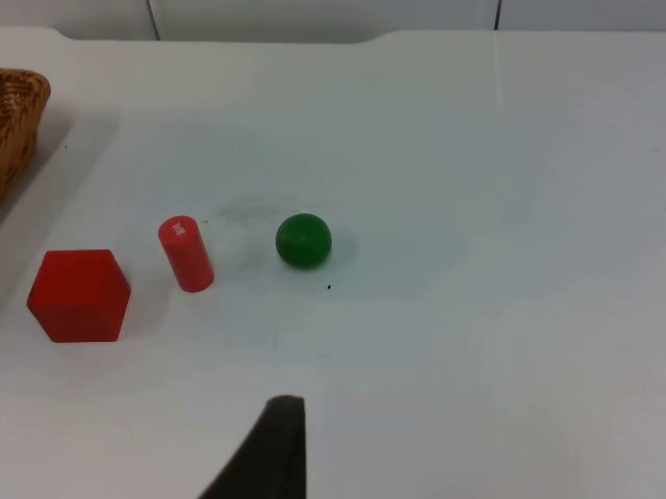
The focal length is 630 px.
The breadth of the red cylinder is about 2.8 centimetres.
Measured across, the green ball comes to 4.4 centimetres.
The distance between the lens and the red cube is 44.3 centimetres.
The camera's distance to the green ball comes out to 49.2 centimetres.
